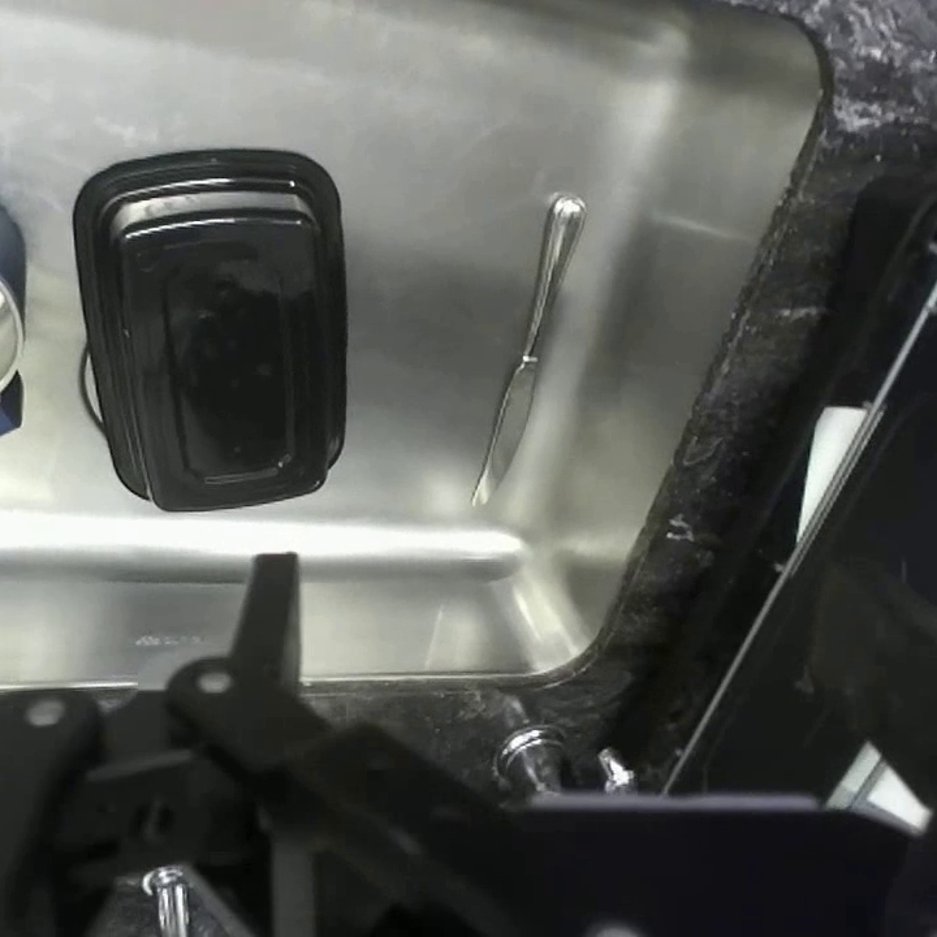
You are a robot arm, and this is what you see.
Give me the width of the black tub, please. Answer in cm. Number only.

14.9

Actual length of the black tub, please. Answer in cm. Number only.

21.4

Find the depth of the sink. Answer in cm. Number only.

60.5

